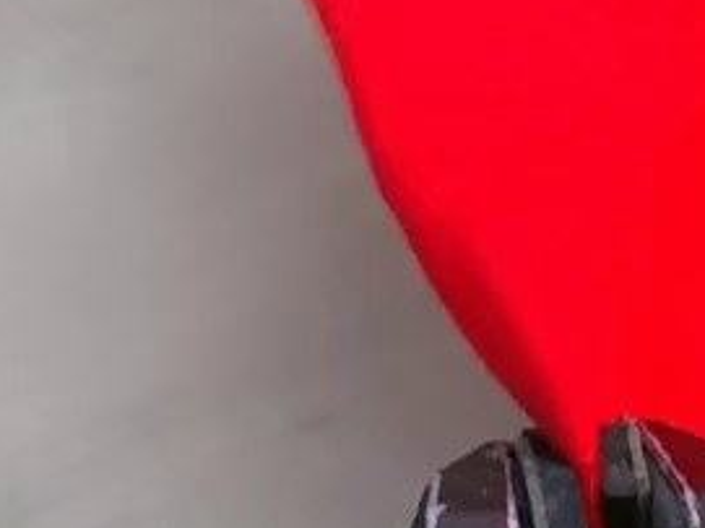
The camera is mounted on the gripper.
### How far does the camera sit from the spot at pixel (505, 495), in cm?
About 7.5 cm

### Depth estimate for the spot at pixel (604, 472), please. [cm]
About 8.1 cm

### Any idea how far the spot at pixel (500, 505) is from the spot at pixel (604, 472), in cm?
About 1.2 cm

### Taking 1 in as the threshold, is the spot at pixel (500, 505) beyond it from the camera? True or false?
True

